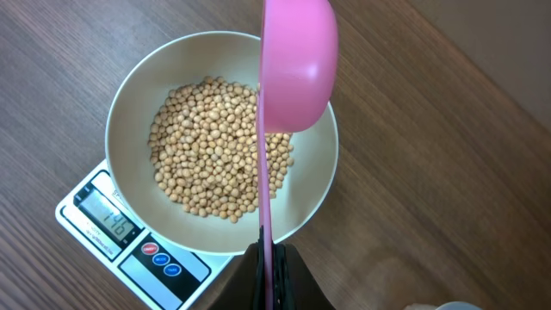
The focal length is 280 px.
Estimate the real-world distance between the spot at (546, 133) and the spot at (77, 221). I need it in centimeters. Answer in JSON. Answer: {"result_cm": 58.3}
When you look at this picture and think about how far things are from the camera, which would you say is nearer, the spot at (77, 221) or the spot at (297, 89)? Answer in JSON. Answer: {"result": "spot at (297, 89)"}
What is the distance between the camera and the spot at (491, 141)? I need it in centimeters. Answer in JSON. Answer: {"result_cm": 36.8}
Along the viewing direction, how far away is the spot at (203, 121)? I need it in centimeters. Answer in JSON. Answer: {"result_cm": 24.0}
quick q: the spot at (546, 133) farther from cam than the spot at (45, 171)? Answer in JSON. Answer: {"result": true}
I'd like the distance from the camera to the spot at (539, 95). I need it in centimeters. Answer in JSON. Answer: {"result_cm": 39.5}
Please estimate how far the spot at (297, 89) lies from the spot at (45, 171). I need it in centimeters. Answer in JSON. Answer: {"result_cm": 28.5}
